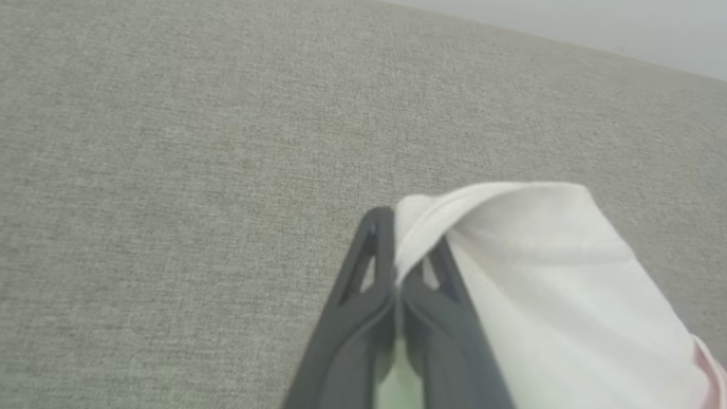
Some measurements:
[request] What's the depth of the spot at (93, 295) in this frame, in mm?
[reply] The spot at (93, 295) sits about 184 millimeters away.
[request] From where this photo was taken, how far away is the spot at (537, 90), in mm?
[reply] Estimated at 334 millimeters.
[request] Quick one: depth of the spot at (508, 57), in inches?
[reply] 14.5 inches.
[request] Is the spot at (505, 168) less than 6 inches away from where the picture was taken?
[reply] no
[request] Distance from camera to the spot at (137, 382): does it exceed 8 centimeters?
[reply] yes
